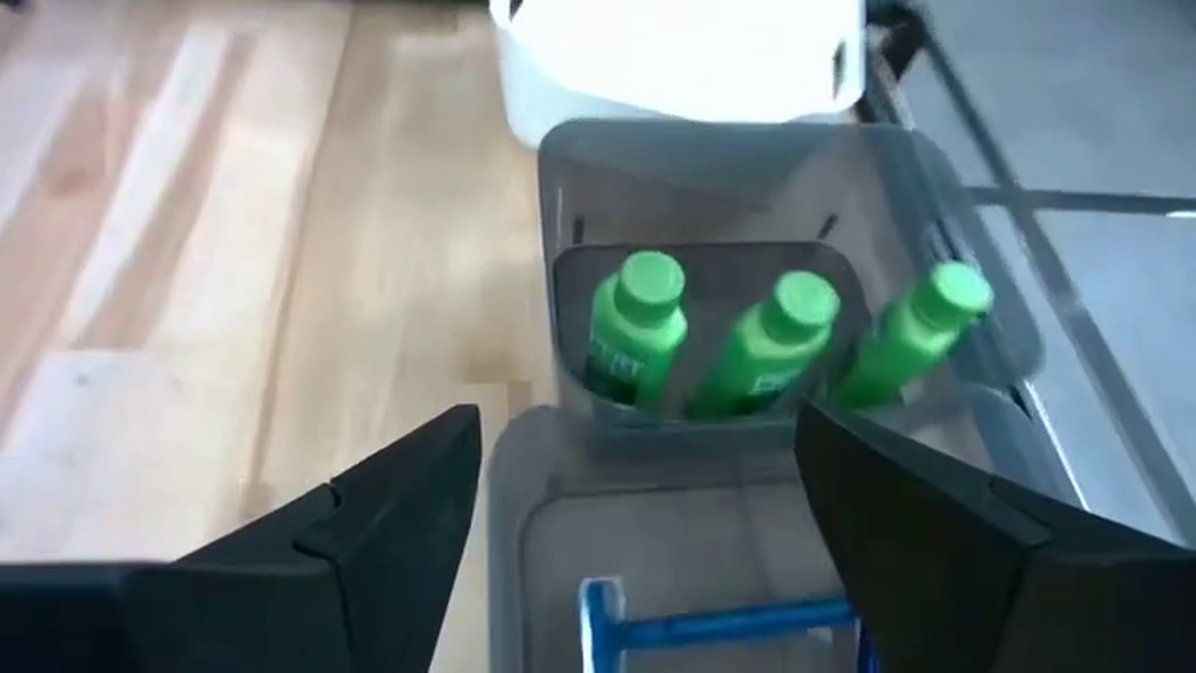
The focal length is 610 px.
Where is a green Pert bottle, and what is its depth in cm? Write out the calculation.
Position in the image: (638, 320)
Edge pixels: (593, 312), (681, 341)
Apparent span = sqrt((681 - 593)**2 + (341 - 312)**2) = 93 px
Physical span ~ 3.4 cm
Depth = focal length * physical span / apparent span = 610 * 3.4 / 93 = 22.3 cm
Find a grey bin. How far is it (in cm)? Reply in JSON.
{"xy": [658, 501], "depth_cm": 27.2}
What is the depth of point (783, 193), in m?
0.335
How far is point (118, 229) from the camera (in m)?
0.309
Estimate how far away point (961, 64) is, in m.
1.976
